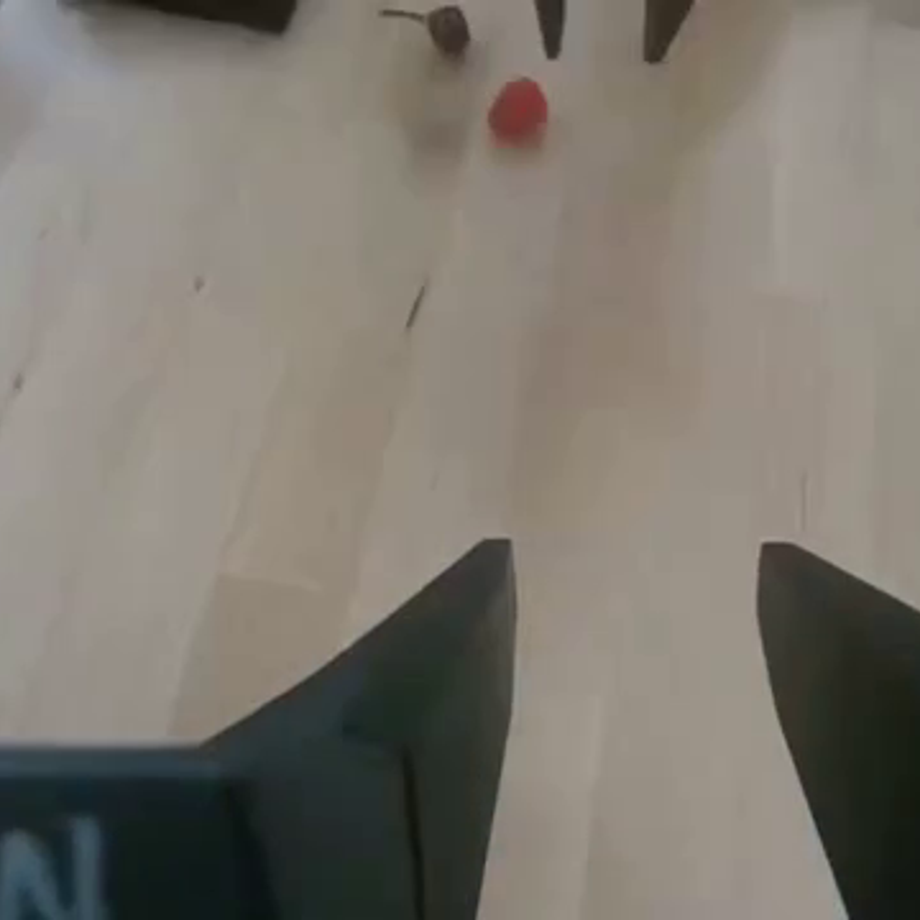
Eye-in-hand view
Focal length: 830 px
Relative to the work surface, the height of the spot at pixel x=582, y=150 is 0.0 cm.
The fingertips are 18.1 cm off the work surface.
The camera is 28.7 cm above the work surface.
